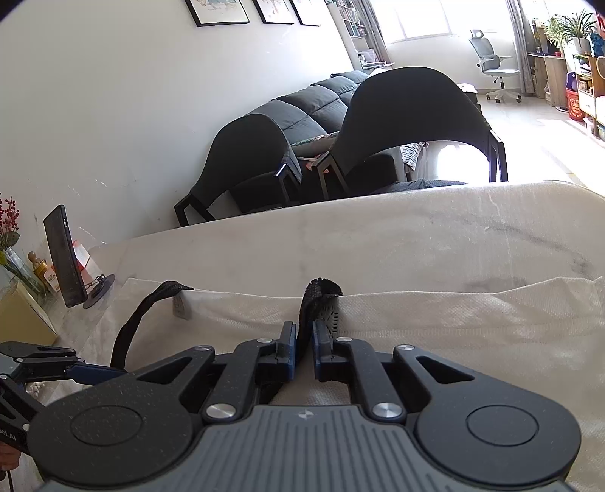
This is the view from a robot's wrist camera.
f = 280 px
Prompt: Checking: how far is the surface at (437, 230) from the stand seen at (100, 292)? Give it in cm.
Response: 51 cm

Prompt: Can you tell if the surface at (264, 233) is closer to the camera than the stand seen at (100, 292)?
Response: yep

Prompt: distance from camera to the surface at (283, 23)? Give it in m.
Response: 1.74 m

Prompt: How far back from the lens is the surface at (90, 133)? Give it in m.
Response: 0.73 m

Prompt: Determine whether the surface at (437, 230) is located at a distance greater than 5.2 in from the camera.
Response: yep

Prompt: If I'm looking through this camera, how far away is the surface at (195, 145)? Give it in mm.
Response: 1179 mm

